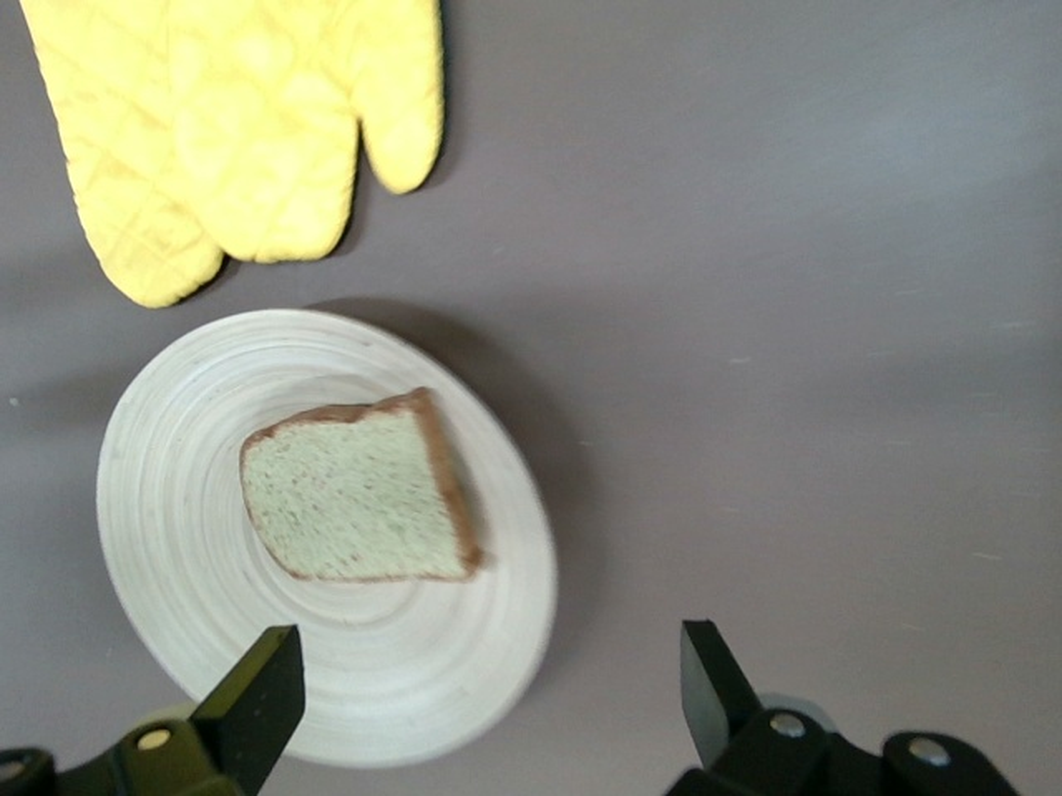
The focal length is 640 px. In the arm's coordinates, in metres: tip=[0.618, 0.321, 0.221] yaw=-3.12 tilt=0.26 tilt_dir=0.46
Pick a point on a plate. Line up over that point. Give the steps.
Plate: at (418, 664)
Spot straight below the gripper: (599, 422)
Gap right in the image ≈ -0.110 m
Gap up in the image ≈ -0.160 m
Image right, in the arm's axes = (cos(yaw), sin(yaw)) = (cos(-3.12), sin(-3.12)) = (-1.000, -0.022)
Image up, in the arm's axes = (-sin(yaw), cos(yaw)) = (0.022, -1.000)
Move = gap right × image right + gap up × image up = -0.110 × (-1.000, -0.022) + (-0.160) × (0.022, -1.000) = (0.106, 0.162) m
New position = tip + move = (0.618, 0.321) + (0.106, 0.162) = (0.724, 0.483) m
Length of the move = √(0.106² + 0.162²) = 0.194 m
Lined up to begin with (within 0.02 m)? 0.194 ≥ 0.02, so no
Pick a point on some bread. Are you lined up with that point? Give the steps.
Bread: at (352, 490)
Spot straight below the gripper: (599, 422)
Gap right in the image ≈ -0.139 m
Gap up in the image ≈ -0.038 m
Image right, in the arm's axes = (cos(yaw), sin(yaw)) = (cos(-3.12), sin(-3.12)) = (-1.000, -0.022)
Image up, in the arm's axes = (-sin(yaw), cos(yaw)) = (0.022, -1.000)
Move = gap right × image right + gap up × image up = -0.139 × (-1.000, -0.022) + (-0.038) × (0.022, -1.000) = (0.138, 0.041) m
New position = tip + move = (0.618, 0.321) + (0.138, 0.041) = (0.756, 0.362) m
Length of the move = √(0.138² + 0.041²) = 0.144 m
Lined up (within 0.02 m)? 0.144 ≥ 0.02, so no
